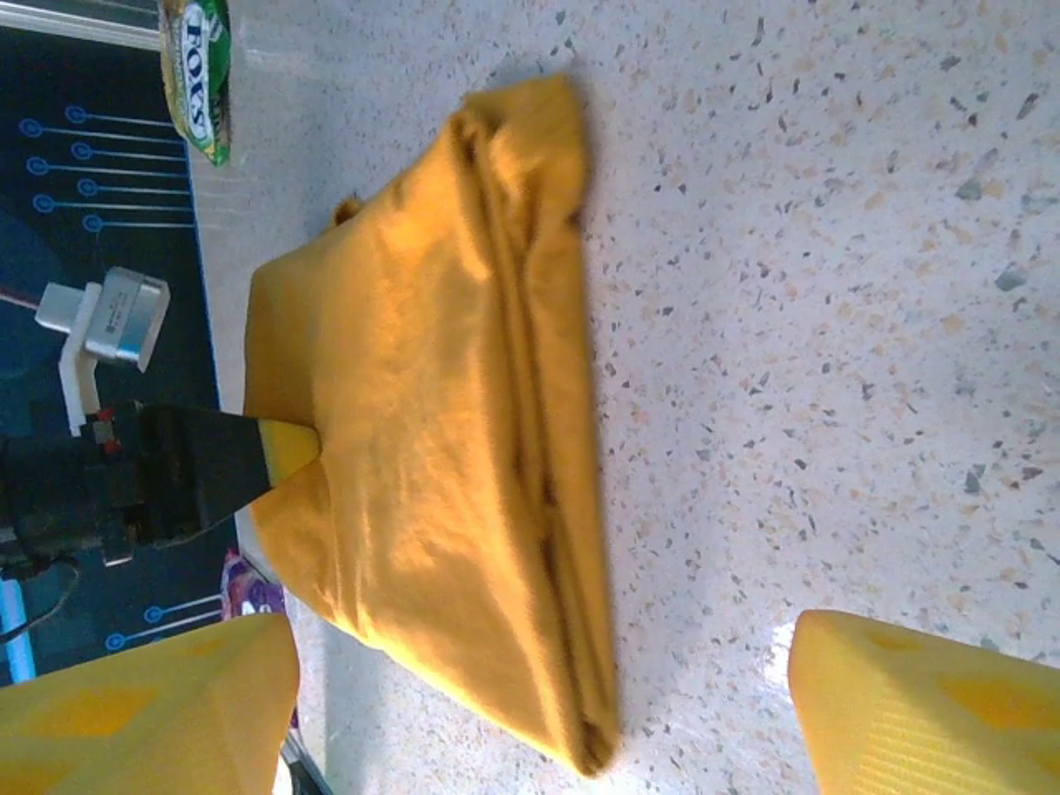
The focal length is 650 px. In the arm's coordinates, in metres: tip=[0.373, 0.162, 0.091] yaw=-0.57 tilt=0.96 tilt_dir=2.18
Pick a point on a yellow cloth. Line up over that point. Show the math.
Yellow cloth: at (418, 335)
Spot straight below the gripper: (838, 528)
Gap right in the image ≈ -0.154 m
Gap up in the image ≈ 0.039 m
Image right, in the arm's axes = (cos(yaw), sin(yaw)) = (cos(-0.57), sin(-0.57)) = (0.842, -0.540)
Image up, in the arm's axes = (-sin(yaw), cos(yaw)) = (0.540, 0.842)
Move = gap right · image right + gap up · image up = -0.154 · (0.842, -0.540) + 0.039 · (0.540, 0.842) = (-0.109, 0.116) m
Target = tip + move = (0.373, 0.162) + (-0.109, 0.116) = (0.264, 0.278) m
Distance to move = √((-0.109)² + 0.116²) = 0.159 m
Lined up before the move (within 0.02 m)? 0.159 ≥ 0.02, so no
